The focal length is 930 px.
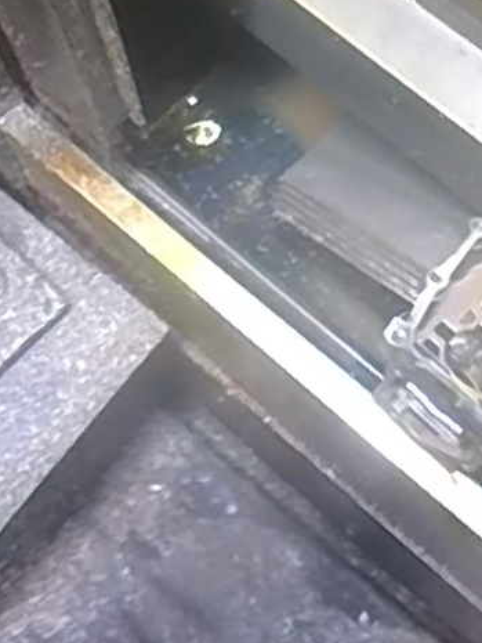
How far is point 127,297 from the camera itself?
3.593 ft

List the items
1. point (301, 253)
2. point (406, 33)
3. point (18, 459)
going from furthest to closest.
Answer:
point (301, 253)
point (18, 459)
point (406, 33)

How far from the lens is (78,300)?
1085 millimetres

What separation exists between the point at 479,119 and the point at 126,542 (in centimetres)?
84.6

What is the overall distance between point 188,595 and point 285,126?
0.702 meters

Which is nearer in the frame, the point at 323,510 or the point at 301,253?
the point at 301,253

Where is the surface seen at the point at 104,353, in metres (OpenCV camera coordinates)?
(-0.157, 0.037, 1.085)

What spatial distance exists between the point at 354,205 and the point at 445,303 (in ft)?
0.743

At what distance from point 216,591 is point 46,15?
88.4 cm

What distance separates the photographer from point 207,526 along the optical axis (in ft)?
4.670

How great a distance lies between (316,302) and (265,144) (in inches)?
9.14

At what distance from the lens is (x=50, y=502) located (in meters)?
1.439

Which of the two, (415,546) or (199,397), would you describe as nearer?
(415,546)

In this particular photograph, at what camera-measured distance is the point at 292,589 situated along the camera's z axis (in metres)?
1.367

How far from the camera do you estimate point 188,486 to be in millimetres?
1437

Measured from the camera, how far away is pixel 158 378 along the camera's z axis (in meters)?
1.429

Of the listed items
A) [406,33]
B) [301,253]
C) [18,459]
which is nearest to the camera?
[406,33]

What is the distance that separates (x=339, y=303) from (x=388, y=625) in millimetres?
502

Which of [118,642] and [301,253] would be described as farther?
[118,642]

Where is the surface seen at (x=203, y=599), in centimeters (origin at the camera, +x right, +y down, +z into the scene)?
(-5.4, 41.1, 139.1)

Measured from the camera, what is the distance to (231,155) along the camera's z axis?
4.199ft

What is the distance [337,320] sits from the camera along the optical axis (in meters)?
1.214

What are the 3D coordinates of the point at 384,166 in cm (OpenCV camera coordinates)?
(16.6, -17.9, 106.0)
